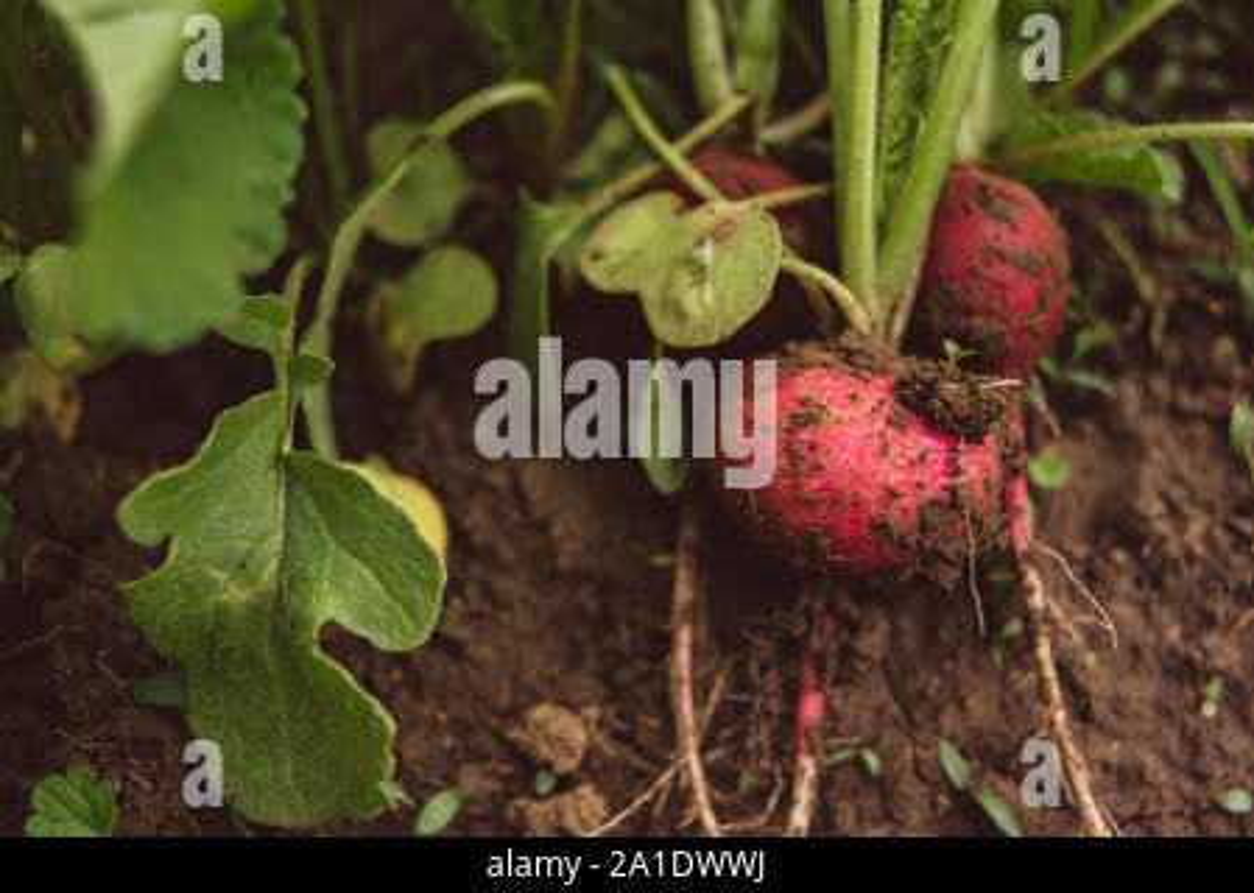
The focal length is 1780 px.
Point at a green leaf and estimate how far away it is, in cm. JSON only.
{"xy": [280, 601], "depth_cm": 20.4}
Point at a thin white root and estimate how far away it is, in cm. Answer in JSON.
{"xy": [685, 668], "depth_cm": 22.6}
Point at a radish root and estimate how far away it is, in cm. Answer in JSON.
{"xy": [1048, 665], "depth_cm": 22.3}
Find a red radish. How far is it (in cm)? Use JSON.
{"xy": [881, 461], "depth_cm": 21.1}
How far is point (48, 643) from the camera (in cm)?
21.7
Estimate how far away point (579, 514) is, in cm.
23.8
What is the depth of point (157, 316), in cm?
16.4
